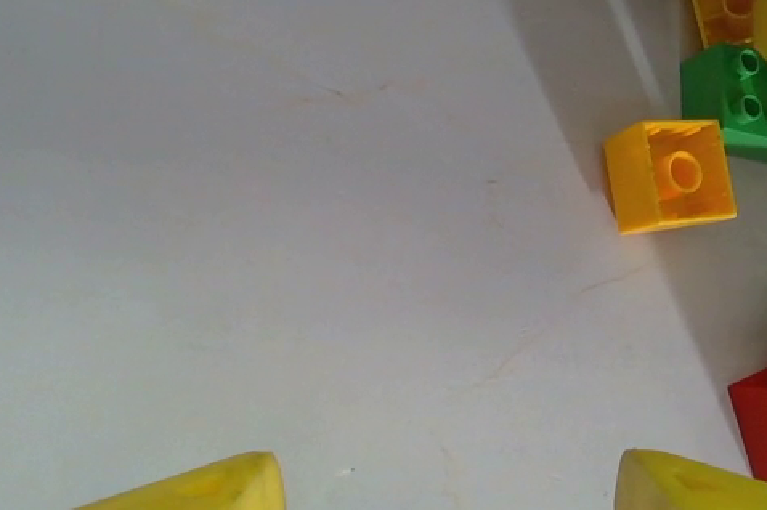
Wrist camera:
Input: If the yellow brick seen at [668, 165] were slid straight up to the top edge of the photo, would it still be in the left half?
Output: no
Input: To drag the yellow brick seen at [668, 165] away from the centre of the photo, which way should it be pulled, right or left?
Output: right
